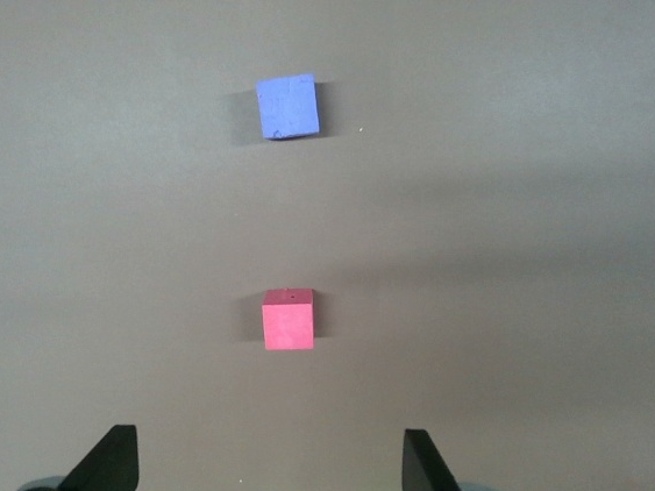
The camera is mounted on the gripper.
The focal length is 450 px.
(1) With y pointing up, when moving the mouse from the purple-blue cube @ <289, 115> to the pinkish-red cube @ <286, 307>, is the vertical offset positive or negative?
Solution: negative
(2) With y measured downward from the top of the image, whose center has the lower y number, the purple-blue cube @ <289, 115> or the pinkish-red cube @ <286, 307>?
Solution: the purple-blue cube
